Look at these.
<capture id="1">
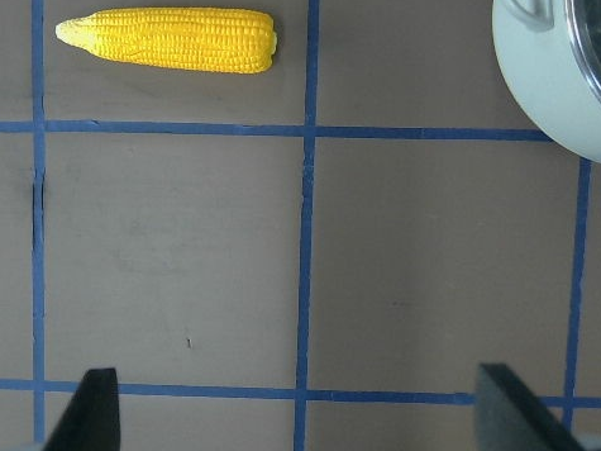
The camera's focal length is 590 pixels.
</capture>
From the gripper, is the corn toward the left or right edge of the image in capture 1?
Left.
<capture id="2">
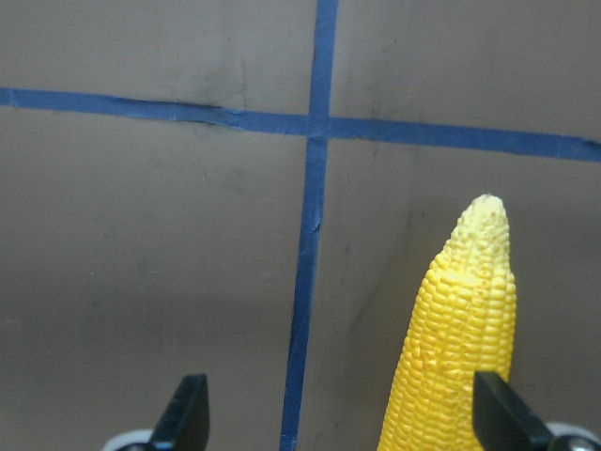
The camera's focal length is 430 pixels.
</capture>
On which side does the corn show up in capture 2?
Right.
